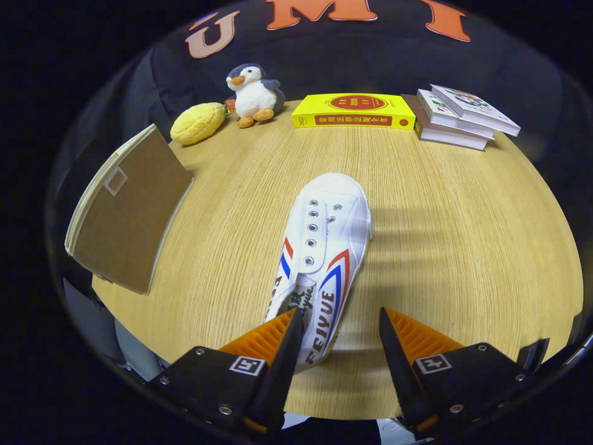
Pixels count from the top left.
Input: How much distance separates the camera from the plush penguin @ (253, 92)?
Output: 40.8cm
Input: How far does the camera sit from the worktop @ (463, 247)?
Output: 17.2cm
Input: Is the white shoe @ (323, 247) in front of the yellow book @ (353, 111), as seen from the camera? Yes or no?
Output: Yes
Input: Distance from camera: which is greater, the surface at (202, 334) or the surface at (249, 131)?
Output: The surface at (249, 131)
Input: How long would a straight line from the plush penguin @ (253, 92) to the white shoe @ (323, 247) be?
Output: 49.0cm
